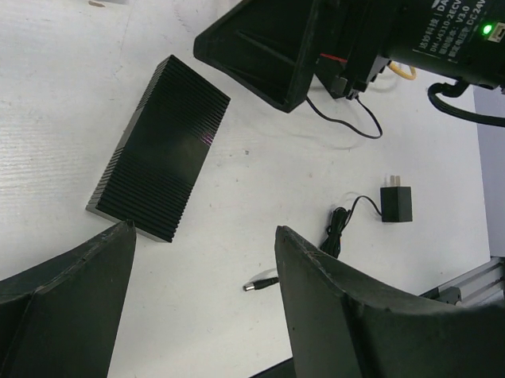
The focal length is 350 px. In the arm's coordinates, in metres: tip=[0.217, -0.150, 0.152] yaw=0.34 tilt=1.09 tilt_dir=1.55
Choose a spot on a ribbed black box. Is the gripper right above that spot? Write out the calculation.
Ribbed black box: at (145, 185)
Going straight down, the gripper lands at: (106, 226)
Offset right in the picture ≈ 0.021 m
Offset up in the picture ≈ 0.032 m
Picture right, in the arm's axes = (cos(yaw), sin(yaw)) = (cos(0.34), sin(0.34)) = (0.943, 0.333)
Picture up, in the arm's axes = (-sin(yaw), cos(yaw)) = (-0.333, 0.943)
Move = offset right × picture right + offset up × picture up = 0.021 × (0.943, 0.333) + 0.032 × (-0.333, 0.943) = (0.009, 0.037) m
New position = tip + move = (0.217, -0.150) + (0.009, 0.037) = (0.226, -0.113) m
Length of the move = √(0.009² + 0.037²) = 0.038 m
Lined up (within 0.02 m)? 0.038 ≥ 0.02, so no
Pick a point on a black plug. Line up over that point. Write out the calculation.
Black plug: at (396, 194)
Going straight down, the gripper lands at: (106, 226)
Offset right in the picture ≈ 0.371 m
Offset up in the picture ≈ 0.045 m
Picture right, in the arm's axes = (cos(yaw), sin(yaw)) = (cos(0.34), sin(0.34)) = (0.943, 0.333)
Picture up, in the arm's axes = (-sin(yaw), cos(yaw)) = (-0.333, 0.943)
Move = offset right × picture right + offset up × picture up = 0.371 × (0.943, 0.333) + 0.045 × (-0.333, 0.943) = (0.335, 0.166) m
New position = tip + move = (0.217, -0.150) + (0.335, 0.166) = (0.552, 0.016) m
Length of the move = √(0.335² + 0.166²) = 0.374 m
Lined up before moving (within 0.02 m)? 0.374 ≥ 0.02, so no
